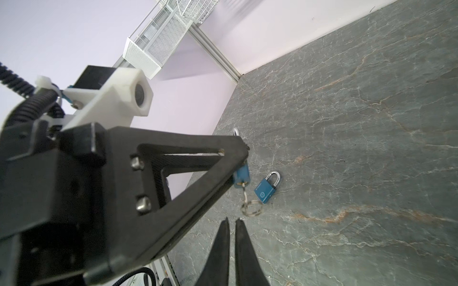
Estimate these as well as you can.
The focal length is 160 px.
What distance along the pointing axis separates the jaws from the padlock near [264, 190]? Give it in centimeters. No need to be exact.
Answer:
18
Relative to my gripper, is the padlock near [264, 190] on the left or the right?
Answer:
right
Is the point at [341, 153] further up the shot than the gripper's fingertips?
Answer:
yes
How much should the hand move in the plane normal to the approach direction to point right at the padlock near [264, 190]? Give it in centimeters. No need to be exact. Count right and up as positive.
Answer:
(7, -15)
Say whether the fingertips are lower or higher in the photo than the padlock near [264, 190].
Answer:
lower
